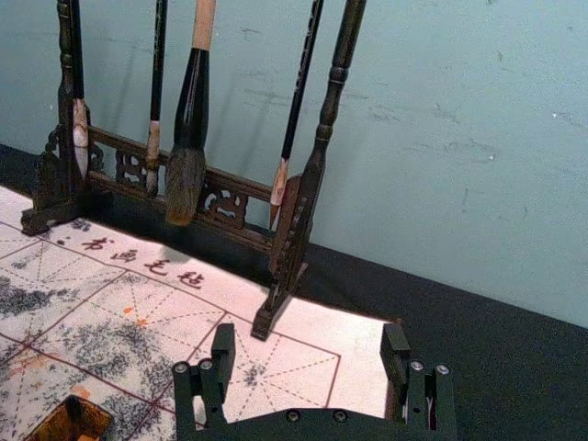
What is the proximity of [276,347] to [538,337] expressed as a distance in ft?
0.883

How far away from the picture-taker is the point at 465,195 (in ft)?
1.236

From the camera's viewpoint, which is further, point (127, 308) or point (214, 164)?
point (214, 164)

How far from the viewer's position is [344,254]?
0.432m

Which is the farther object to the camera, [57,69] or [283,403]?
[57,69]

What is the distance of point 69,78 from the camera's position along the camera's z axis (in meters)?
0.324

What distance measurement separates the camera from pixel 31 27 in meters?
0.448

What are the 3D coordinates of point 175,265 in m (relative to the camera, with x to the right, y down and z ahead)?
(-0.111, 0.043, 0.348)

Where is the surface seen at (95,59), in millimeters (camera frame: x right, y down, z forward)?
(-241, -198, 440)

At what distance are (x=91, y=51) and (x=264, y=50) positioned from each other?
0.223 m

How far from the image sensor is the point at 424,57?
344 mm

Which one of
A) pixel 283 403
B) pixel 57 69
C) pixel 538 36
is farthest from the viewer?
pixel 57 69

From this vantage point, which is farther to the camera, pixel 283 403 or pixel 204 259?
pixel 204 259

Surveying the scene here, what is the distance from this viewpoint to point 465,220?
386 mm

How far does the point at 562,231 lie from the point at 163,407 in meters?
0.395

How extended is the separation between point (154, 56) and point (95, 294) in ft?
0.639

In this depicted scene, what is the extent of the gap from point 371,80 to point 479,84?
100 mm

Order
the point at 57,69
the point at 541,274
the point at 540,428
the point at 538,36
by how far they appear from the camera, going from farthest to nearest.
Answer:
the point at 57,69, the point at 541,274, the point at 538,36, the point at 540,428

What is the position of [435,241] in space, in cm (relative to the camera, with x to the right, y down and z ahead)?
(16.0, 2.3, 40.2)

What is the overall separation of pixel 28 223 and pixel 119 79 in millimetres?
207

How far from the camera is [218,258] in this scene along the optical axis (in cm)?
37.1

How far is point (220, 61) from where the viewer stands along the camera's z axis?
40.0cm

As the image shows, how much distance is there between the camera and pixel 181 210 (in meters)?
0.302
